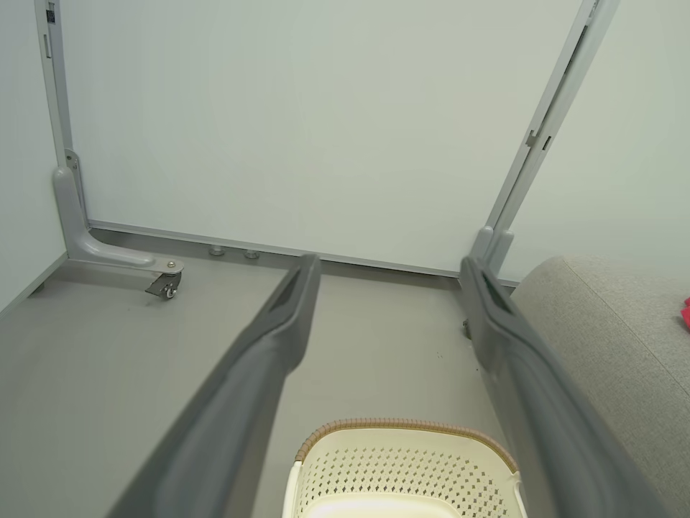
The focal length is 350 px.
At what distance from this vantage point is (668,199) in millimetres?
890

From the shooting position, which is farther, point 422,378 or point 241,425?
point 422,378

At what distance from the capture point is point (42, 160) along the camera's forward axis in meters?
0.61

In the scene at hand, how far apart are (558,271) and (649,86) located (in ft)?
1.78

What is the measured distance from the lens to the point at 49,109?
1.966 feet

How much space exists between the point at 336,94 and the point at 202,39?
0.26m

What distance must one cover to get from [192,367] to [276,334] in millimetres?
665

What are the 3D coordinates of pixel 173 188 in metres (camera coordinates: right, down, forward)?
(-0.370, -0.153, 0.802)

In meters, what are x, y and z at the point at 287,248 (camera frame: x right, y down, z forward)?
(-0.140, -0.026, 0.902)

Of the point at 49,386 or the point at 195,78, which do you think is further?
the point at 195,78

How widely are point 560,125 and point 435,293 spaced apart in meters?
0.53

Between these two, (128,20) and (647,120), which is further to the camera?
(647,120)

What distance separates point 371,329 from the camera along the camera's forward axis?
2.721ft

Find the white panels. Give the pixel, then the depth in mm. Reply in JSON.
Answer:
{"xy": [294, 123], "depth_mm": 741}

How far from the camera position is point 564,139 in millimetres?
788

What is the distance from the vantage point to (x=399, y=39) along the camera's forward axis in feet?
2.18

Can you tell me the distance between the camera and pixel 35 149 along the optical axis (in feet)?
1.92

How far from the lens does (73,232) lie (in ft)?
2.30
